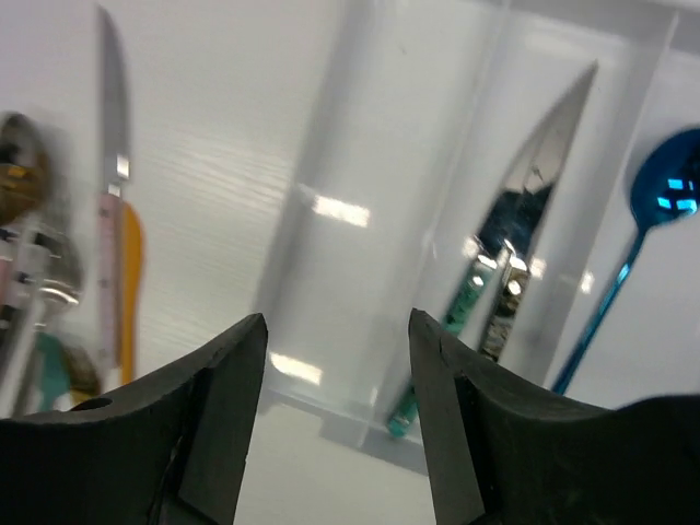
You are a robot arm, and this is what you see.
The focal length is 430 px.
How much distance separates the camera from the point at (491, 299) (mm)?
about 247 mm
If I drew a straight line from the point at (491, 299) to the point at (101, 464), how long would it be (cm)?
about 22.3 cm
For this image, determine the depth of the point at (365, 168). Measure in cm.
about 25.1 cm
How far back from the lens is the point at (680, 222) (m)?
about 0.231 m
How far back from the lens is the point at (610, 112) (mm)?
about 233 mm
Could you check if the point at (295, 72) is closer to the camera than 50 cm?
yes
